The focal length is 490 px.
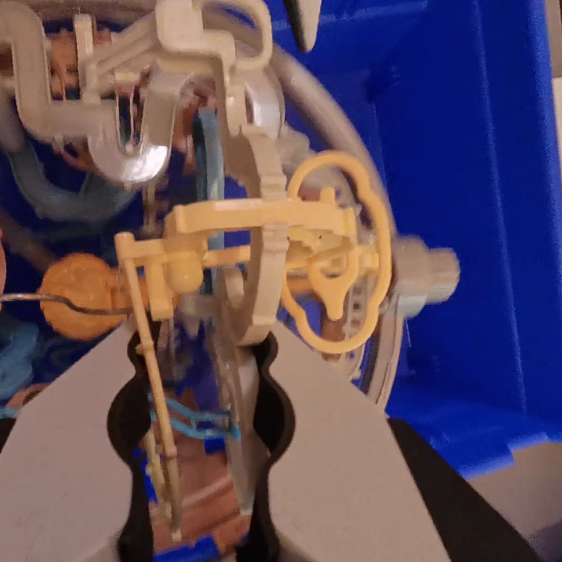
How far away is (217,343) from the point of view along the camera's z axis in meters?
0.130

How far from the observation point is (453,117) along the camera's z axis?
0.877 ft

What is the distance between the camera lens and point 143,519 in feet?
0.220

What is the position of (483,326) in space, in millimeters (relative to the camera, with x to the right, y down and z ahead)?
(95, 25, 259)

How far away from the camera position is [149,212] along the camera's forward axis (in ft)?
0.540

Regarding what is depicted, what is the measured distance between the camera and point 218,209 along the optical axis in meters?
0.107

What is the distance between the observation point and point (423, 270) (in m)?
0.192

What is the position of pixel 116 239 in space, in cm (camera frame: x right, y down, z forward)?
(-4.0, -0.9, 11.4)

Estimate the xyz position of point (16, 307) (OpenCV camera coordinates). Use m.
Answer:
(-0.099, 0.010, 0.170)

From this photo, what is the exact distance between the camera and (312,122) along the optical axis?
0.200m

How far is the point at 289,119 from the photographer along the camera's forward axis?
210 mm

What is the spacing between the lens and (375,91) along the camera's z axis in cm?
31.2
